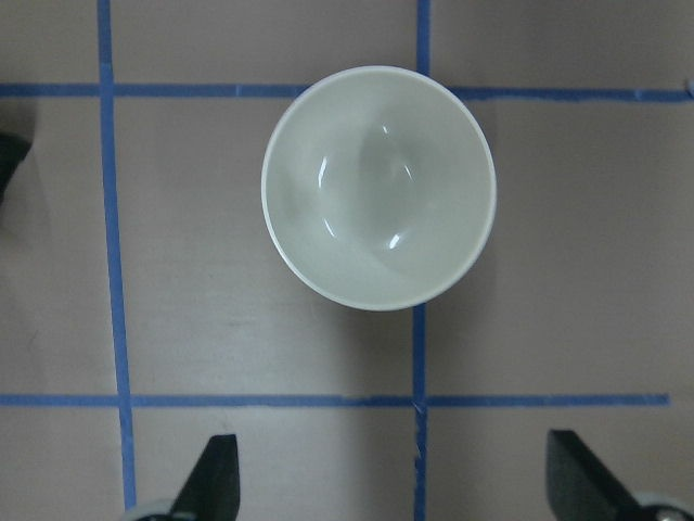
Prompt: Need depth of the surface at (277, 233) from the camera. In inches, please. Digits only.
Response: 13.0

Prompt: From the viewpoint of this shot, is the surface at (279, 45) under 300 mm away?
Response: No

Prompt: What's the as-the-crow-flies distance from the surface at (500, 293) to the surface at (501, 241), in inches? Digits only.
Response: 1.6

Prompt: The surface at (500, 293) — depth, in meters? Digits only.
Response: 0.386

